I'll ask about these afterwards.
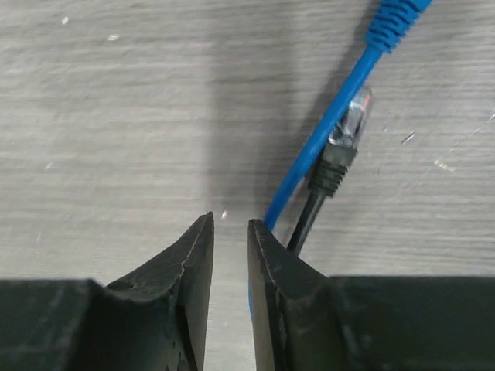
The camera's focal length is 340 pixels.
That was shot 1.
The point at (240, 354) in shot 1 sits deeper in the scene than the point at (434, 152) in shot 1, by 6.6 centimetres.
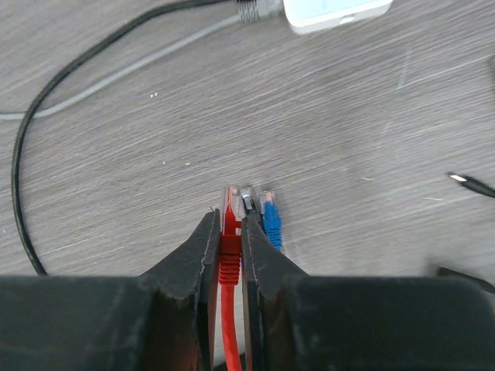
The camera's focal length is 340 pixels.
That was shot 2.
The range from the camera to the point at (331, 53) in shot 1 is 12.6 centimetres.
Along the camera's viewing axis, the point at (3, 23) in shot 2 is 29.9 centimetres out.
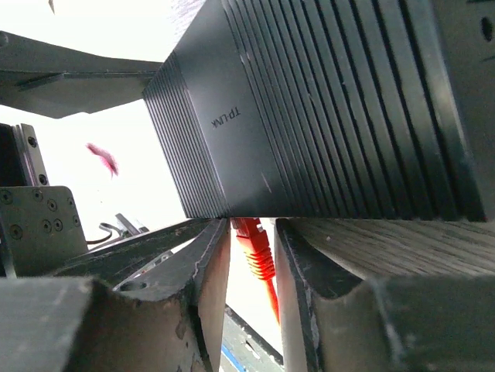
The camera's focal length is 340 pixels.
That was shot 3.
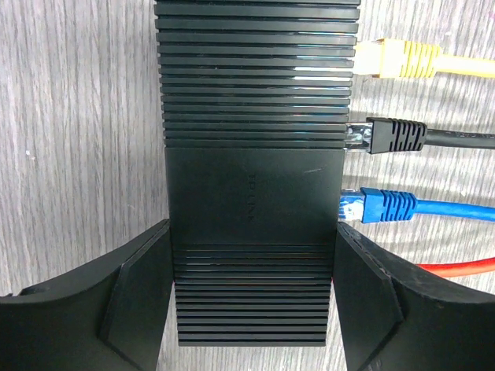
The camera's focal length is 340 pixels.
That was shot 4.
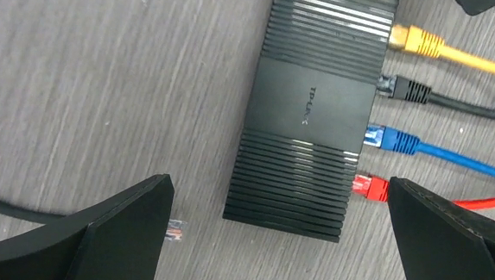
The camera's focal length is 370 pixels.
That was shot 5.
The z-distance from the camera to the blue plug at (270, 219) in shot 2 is 25.9 centimetres.
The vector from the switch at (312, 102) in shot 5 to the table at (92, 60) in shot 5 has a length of 12.9 centimetres.
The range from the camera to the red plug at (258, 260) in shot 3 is 15.1 centimetres.
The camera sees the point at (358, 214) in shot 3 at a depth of 7.3 centimetres.
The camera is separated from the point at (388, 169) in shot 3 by 6.1 centimetres.
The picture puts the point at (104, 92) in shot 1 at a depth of 14.6 centimetres.
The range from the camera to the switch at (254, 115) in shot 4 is 11.7 centimetres.
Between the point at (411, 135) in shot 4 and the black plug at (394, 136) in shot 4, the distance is 0.6 centimetres.
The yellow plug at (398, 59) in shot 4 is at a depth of 11.9 centimetres.
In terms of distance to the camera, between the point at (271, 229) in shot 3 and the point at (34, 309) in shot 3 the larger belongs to the point at (271, 229) in shot 3.
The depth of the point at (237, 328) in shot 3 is 26.0 centimetres.
